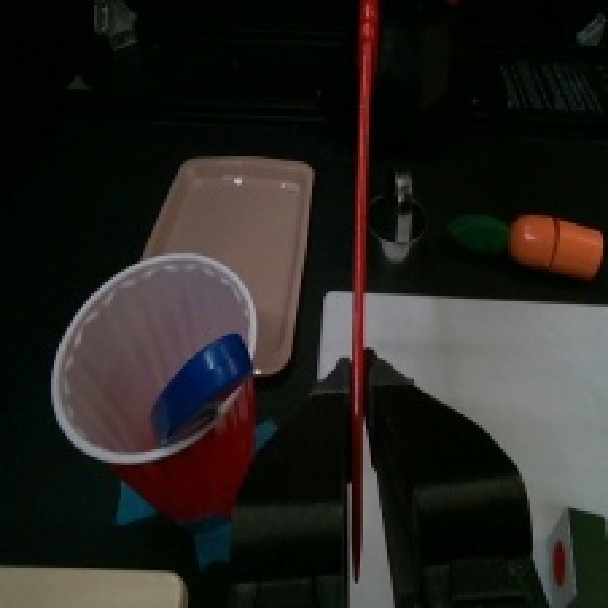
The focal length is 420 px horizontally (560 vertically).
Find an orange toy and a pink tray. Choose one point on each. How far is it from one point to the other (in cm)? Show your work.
Orange toy: pixel (558, 246), depth ≈ 32.7 cm
Pink tray: pixel (232, 219), depth ≈ 37.6 cm
Gap across the image ≈ 27.2 cm
Depth gap = 37.6 - 32.7 = 4.9 cm
Distance = sqrt(gap across the image^2 + depth gap^2) = sqrt(27.2^2 + 4.9^2) = 27.6 cm
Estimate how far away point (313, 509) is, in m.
0.071
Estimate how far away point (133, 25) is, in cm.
58.9
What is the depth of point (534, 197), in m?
0.408
